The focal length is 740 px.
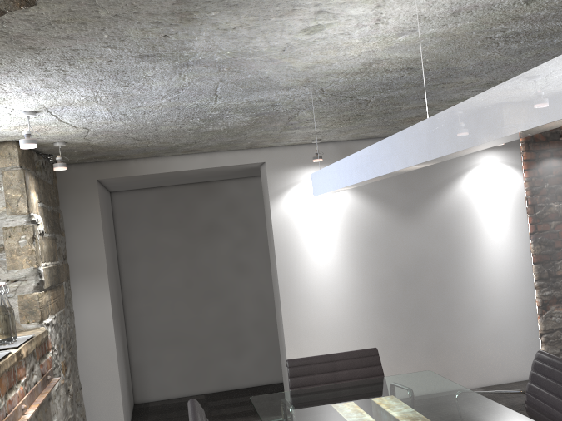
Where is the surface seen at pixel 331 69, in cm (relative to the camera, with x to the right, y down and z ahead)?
(22, -61, 321)

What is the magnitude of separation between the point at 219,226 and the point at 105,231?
4.87 ft

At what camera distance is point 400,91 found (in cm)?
394

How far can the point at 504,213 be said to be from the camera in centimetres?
615

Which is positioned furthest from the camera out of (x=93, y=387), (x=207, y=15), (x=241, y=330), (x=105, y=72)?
(x=241, y=330)

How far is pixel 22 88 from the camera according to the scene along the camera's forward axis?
118 inches

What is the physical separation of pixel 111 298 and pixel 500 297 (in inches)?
125

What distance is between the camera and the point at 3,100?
3171mm

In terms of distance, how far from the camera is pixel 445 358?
602cm

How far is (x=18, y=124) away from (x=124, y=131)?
0.69m

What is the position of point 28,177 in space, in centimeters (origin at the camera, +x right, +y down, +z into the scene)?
(-146, -19, 436)

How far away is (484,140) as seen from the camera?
165 centimetres

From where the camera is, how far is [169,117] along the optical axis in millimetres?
4030

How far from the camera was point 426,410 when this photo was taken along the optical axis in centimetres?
288

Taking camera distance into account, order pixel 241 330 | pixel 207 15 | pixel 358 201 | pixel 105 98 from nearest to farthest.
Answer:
pixel 207 15
pixel 105 98
pixel 358 201
pixel 241 330

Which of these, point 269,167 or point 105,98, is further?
point 269,167

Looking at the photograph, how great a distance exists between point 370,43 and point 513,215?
3.78 meters

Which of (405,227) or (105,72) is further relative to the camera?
(405,227)

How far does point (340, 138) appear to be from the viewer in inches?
228

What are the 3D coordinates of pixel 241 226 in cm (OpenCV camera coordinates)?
(-38, 16, 718)

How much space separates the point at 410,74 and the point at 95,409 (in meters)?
3.60

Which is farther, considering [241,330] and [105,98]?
[241,330]

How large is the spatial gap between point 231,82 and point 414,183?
3.08 metres
